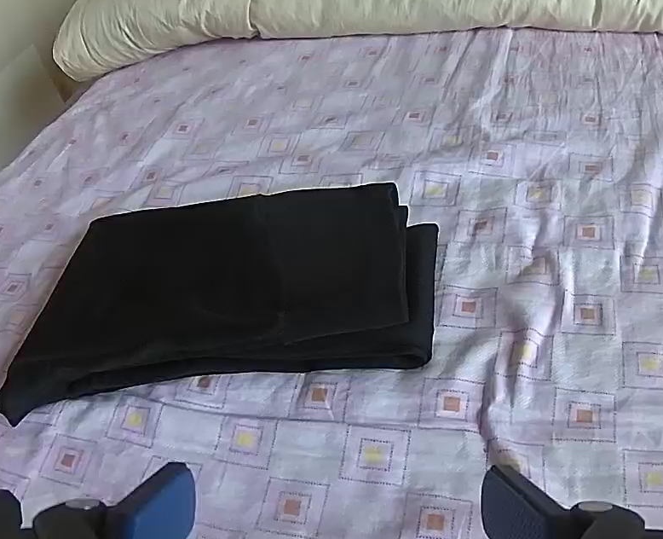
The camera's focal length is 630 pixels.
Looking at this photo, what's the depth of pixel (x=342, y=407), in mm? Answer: Looks like 405 millimetres.
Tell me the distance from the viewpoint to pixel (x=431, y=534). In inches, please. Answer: 13 inches from the camera.
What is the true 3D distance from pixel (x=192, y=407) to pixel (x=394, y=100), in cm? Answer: It comes to 40 centimetres.
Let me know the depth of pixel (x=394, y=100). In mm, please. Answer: It's roughly 668 millimetres from the lens.
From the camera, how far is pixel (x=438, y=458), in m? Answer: The camera is 0.37 metres from pixel (x=438, y=458).
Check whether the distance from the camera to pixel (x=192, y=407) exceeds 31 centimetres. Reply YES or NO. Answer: YES
